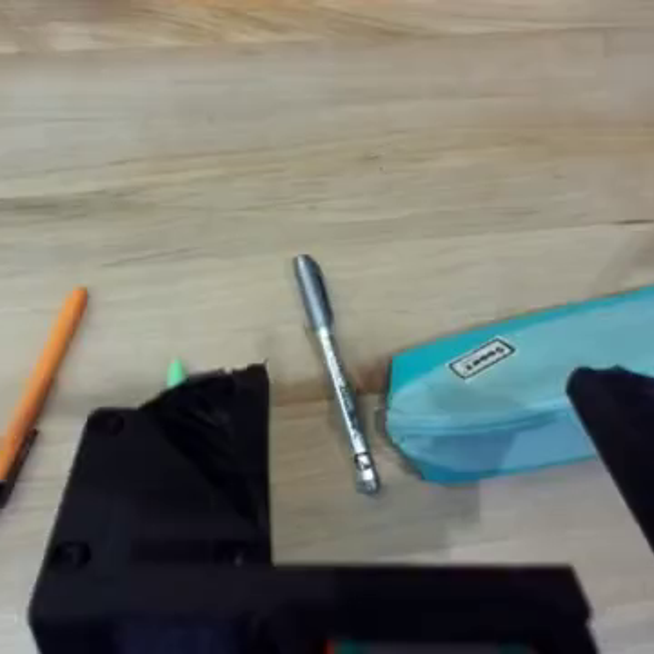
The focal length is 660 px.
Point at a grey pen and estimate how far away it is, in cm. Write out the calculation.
Location: (309, 280)
Opposite edges: (303, 254), (368, 492)
Size in pixels = √((368 - 303)² + (492 - 254)²) = 247 px
Physical size ≈ 14.0 cm
Depth = focal length × physical size / size in pixels = 660 × 14.0 / 247 = 37.4 cm
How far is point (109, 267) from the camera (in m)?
0.38
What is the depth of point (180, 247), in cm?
38.9
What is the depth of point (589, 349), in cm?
33.9
